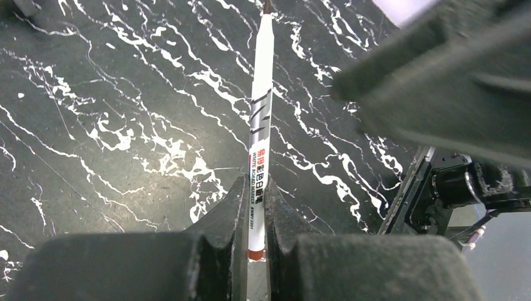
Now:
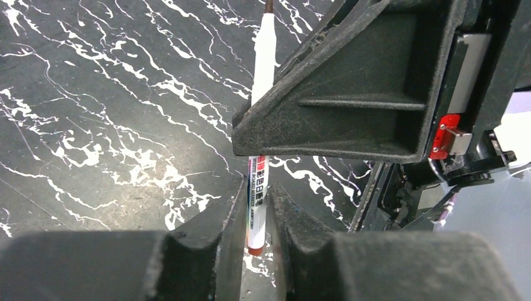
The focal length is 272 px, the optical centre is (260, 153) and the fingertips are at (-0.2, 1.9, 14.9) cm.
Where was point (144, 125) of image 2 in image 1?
[177, 114]
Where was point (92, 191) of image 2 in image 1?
[122, 176]
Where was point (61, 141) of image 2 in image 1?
[96, 123]
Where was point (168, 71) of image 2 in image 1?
[205, 61]
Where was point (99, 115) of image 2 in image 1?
[134, 100]
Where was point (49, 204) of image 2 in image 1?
[80, 185]
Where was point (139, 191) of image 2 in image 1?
[167, 181]
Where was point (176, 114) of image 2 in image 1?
[209, 106]
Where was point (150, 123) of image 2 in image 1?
[183, 113]
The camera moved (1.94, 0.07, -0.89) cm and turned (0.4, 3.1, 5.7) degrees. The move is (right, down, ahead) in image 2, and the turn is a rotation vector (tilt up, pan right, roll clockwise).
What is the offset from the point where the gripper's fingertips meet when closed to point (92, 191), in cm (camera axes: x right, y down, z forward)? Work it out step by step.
In image 1: (122, 176)
Lens distortion: small
With the camera's turn undone = (122, 176) rotated by (-0.4, -3.1, -5.7) degrees = (106, 193)
Shift in x = 106 − 92 = 14 px
Pixels from centre = 106 − 260 = -154 px
Depth = (focal length × move right − pixels from centre × move ahead) ÷ shift = (272 × 1.94 − (-154) × (-0.89)) ÷ 14 = (527.68 − 137.06) ÷ 14 = 390.62 ÷ 14 = 27.9 cm
Right of the camera ≈ -17.4 cm
Down from the camera ≈ 4.0 cm
From the fingertips = (right, down, depth) − fingertips = (-17.4, 4.0, 27.9) − (-0.2, 1.9, 14.9) = (-17.2, 2.1, 13.0) cm
If I closed now, would that point be between the fingertips? no
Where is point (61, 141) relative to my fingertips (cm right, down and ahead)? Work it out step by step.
In image 1: (96, 123)
Lens distortion: small, but the point shifts too little to triangulate reliably
Depth ≈ 27.8 cm
Right of the camera ≈ -20.7 cm
Down from the camera ≈ -1.2 cm
From the fingertips = (right, down, depth) − fingertips = (-20.7, -1.2, 27.8) − (-0.2, 1.9, 14.9) = (-20.5, -3.1, 12.9) cm
If I closed now, would that point be between the fingertips? no
